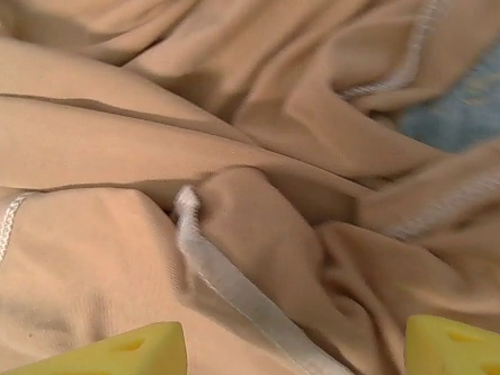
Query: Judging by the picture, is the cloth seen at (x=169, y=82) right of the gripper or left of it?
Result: Left
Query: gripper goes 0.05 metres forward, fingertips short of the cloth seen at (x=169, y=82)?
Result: Yep
